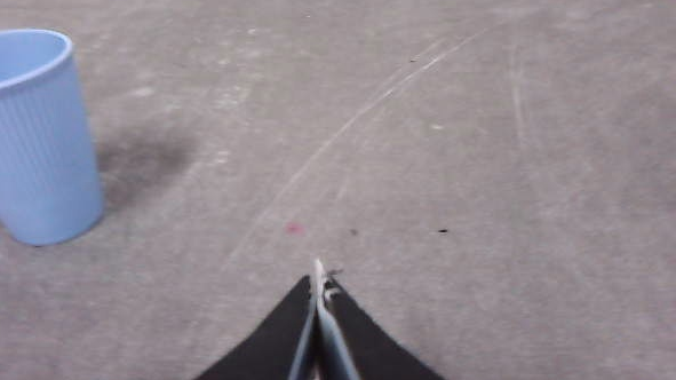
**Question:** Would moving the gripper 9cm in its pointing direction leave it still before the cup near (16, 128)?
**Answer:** yes

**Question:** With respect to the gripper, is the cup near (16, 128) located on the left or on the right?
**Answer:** left

